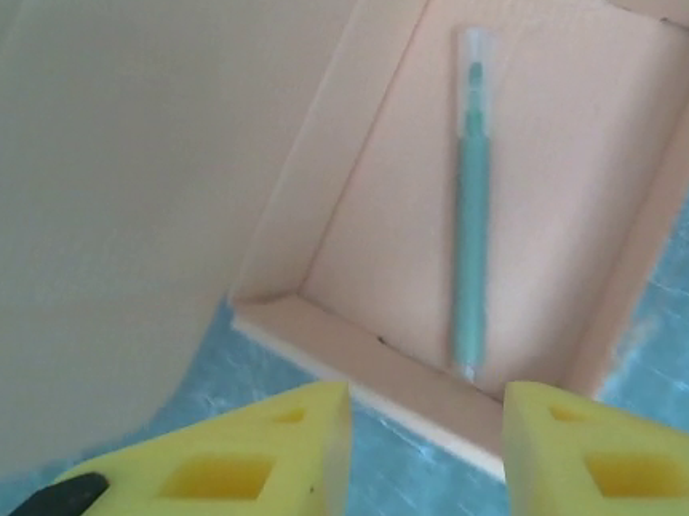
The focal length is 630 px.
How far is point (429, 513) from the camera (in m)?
0.215
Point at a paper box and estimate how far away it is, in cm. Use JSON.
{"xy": [213, 112], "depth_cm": 15.4}
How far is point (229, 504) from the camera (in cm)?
5.9
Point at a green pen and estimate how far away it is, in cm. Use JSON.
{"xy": [477, 40], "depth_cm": 23.0}
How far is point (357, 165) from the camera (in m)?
0.236
